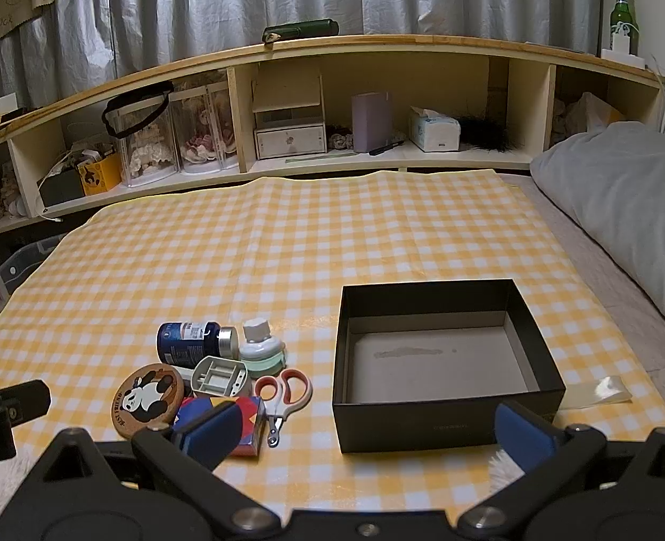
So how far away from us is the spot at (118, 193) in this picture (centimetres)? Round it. 89
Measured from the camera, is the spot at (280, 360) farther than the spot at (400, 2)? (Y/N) N
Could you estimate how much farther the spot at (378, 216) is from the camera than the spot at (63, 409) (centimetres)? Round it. 31
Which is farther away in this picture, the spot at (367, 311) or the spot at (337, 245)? spot at (337, 245)
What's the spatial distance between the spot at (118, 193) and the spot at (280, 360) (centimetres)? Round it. 74
